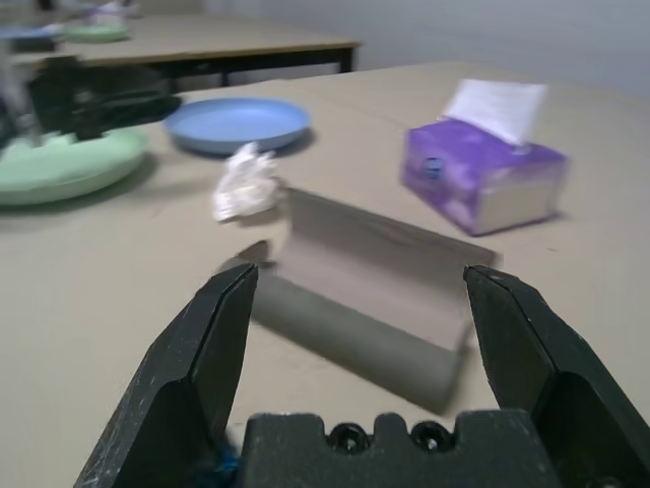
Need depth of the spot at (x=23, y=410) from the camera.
187 mm
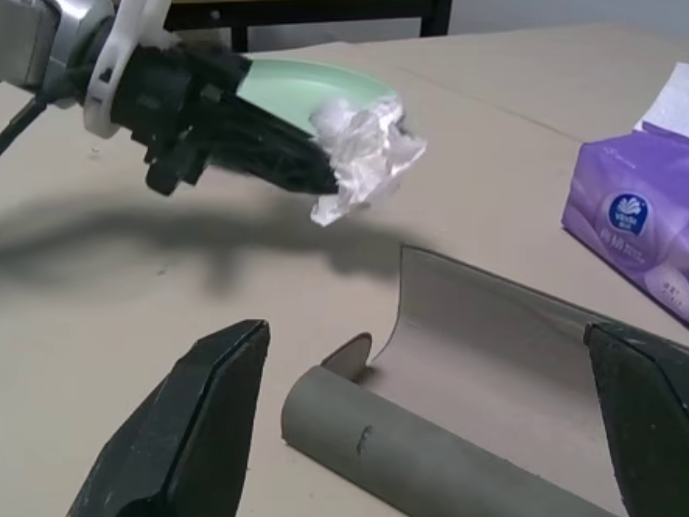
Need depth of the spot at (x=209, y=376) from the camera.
98 mm
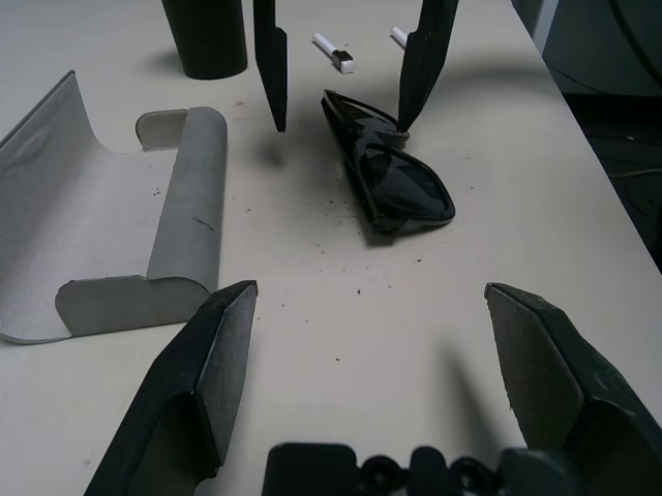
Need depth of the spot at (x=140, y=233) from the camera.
201 mm
